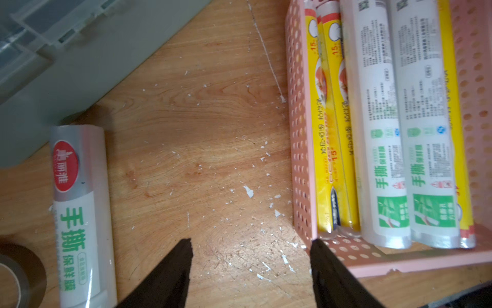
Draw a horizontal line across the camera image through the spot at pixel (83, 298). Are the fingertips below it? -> No.
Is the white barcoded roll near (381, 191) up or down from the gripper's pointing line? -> Shift down.
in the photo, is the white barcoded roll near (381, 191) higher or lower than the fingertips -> The white barcoded roll near (381, 191) is higher in the photo.
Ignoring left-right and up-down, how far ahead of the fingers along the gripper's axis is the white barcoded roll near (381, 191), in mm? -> It's 87 mm.
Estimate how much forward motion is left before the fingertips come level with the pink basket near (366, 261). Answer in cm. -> 5.4 cm.
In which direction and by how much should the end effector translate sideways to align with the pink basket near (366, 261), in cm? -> 13.0 cm to the right, roughly.
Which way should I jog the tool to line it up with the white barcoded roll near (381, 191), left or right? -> Right, judging by the image.
